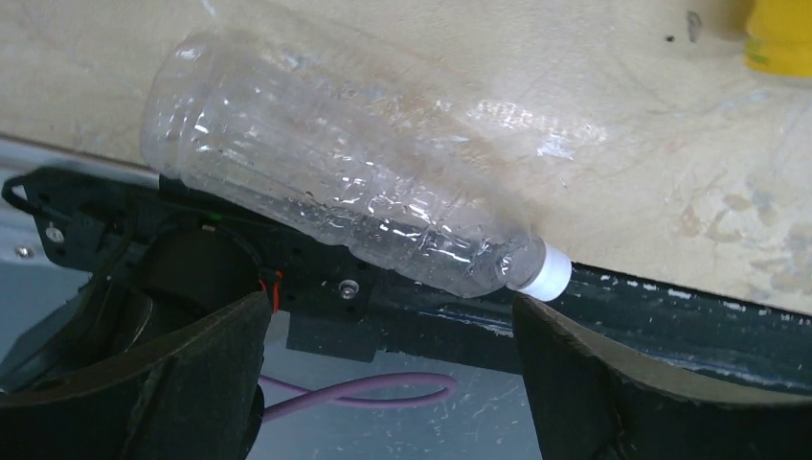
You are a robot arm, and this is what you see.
* **the yellow bottle left-right offset from the jaws (centimeters):** 13.8 to the right
* **TCP advance needed to reach the yellow bottle (centimeters):** 7.0
